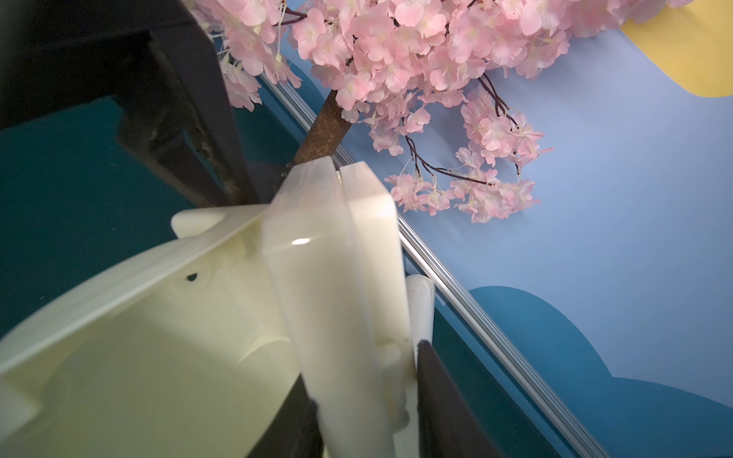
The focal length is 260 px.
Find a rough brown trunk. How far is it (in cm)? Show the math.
Location: (329, 129)
Edge pixels: (312, 125), (341, 141)
Span in pixels = sqrt((341 - 312)^2 + (141 - 125)^2) = 33 px
Physical span: about 4.7 cm
Depth = focal length * physical span / span in pixels = 260 * 4.7 / 33 = 37.0 cm
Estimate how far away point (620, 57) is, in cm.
33.7
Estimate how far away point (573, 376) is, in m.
0.480
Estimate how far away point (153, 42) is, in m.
0.076
